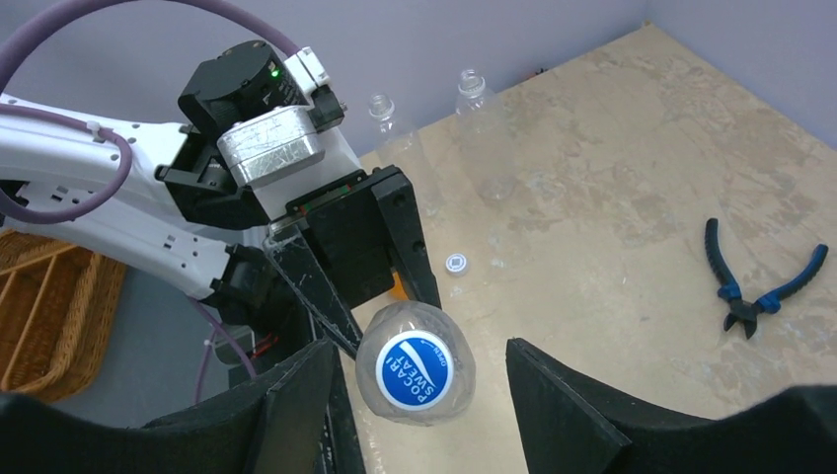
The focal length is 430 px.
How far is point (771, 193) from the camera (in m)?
0.540
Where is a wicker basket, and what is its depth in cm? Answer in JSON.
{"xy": [59, 278], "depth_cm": 75.9}
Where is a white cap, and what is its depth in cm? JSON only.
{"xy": [457, 262], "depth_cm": 60.6}
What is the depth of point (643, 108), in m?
0.672
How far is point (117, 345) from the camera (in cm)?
70.3
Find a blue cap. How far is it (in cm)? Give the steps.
Location: (414, 367)
Edges: (414, 330), (414, 410)
Size in pixels = 410 - 330 = 80 px
Physical size ≈ 3.0 cm
Distance = focal length · physical size / size in pixels = 430 · 3.0 / 80 = 16.1 cm
